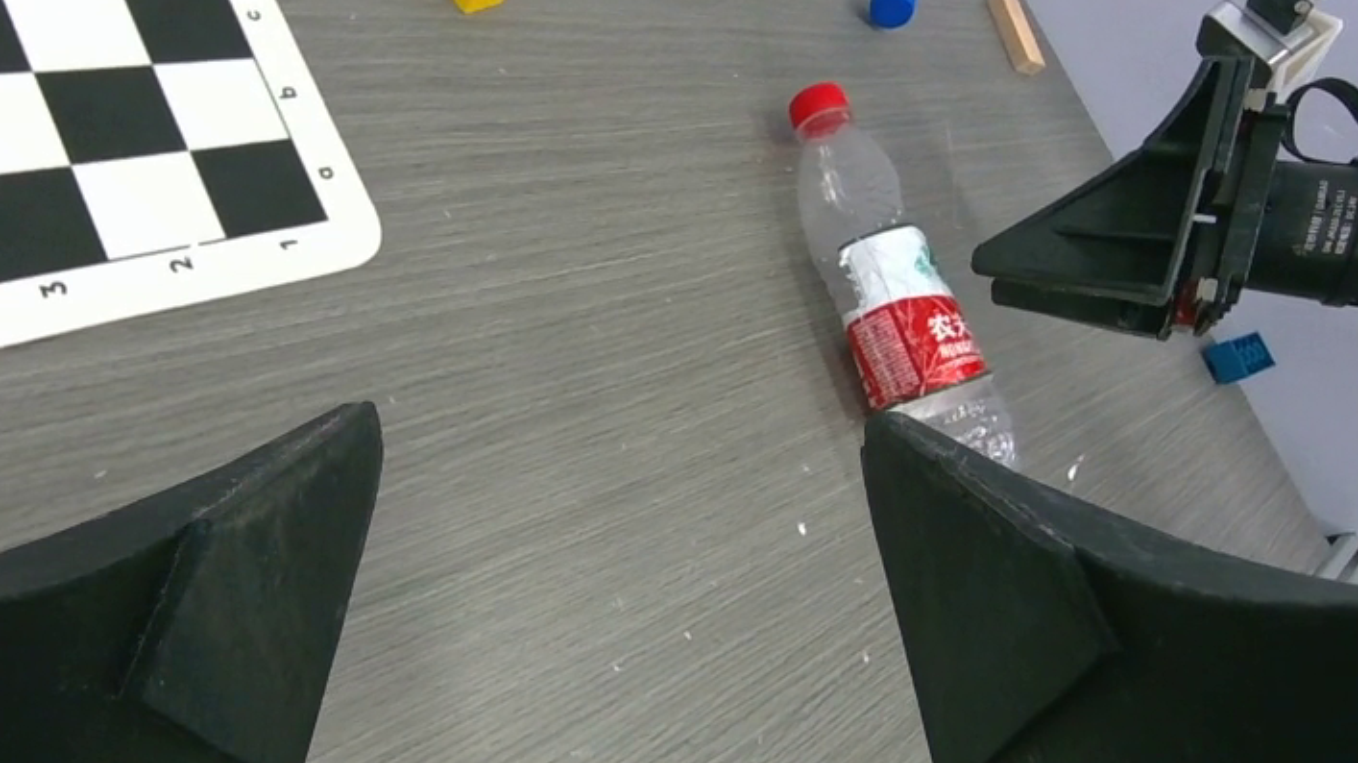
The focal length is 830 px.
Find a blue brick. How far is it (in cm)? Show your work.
Location: (1239, 356)
Opposite edges: (1208, 371), (1264, 343)
Span in the image = √((1264 - 1208)² + (371 - 343)²) = 63 px
Physical span ≈ 5.1 cm
Depth = focal length · physical span / span in the image = 830 · 5.1 / 63 = 67.2 cm
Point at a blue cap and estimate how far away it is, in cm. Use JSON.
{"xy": [894, 2], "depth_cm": 56.4}
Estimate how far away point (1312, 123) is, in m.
0.634
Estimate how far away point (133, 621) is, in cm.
7.6
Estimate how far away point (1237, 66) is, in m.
0.321
